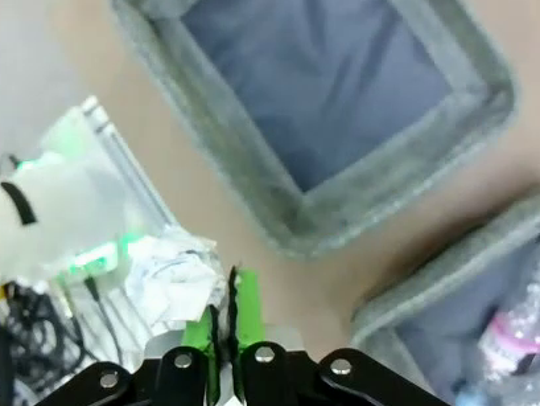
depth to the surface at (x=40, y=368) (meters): 0.689
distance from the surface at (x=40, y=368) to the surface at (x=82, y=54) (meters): 0.511
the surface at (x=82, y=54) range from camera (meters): 0.465
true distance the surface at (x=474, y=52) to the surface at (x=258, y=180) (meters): 0.217
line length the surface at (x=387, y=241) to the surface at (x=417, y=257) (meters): 0.032
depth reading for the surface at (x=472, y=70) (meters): 0.377
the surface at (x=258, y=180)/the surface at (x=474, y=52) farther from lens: surface at (x=258, y=180)
